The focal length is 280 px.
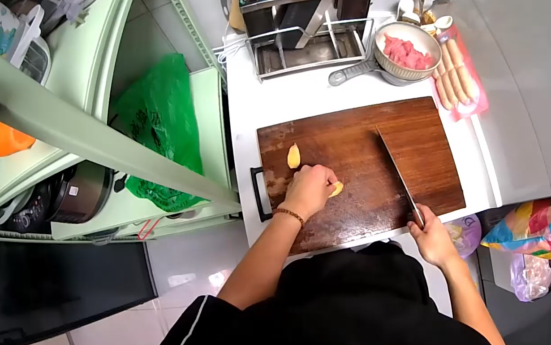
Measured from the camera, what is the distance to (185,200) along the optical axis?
2.051 ft

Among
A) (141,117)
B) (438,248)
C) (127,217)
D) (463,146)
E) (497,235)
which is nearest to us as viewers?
(438,248)

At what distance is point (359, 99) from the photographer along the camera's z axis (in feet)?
2.083

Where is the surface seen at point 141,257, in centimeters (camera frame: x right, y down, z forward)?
(-82.9, 47.7, 146.5)

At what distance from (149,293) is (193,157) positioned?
1.222m

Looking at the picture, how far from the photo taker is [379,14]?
0.649 meters

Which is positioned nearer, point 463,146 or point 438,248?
point 438,248

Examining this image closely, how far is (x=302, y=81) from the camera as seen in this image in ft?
2.237

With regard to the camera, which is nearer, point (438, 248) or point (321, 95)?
point (438, 248)

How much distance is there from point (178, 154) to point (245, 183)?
17.8 cm

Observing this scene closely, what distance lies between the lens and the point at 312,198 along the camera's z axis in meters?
0.487

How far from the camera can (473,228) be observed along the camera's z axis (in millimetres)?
1098

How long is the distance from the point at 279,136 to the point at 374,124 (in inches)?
8.74

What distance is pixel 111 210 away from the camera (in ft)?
2.493

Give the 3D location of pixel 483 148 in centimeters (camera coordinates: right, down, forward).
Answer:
(50.5, -6.4, 54.1)

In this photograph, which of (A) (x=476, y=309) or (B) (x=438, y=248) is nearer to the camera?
(A) (x=476, y=309)

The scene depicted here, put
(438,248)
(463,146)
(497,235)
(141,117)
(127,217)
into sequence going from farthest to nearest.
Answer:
1. (127,217)
2. (141,117)
3. (463,146)
4. (497,235)
5. (438,248)

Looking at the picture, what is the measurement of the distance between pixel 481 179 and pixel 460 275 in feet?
1.088

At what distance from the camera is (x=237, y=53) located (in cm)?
71.2

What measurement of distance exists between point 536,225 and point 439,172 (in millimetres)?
266

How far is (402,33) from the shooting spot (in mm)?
574

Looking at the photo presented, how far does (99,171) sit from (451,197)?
908 millimetres

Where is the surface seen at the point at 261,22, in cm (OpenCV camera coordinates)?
(-4.8, -31.7, 53.6)
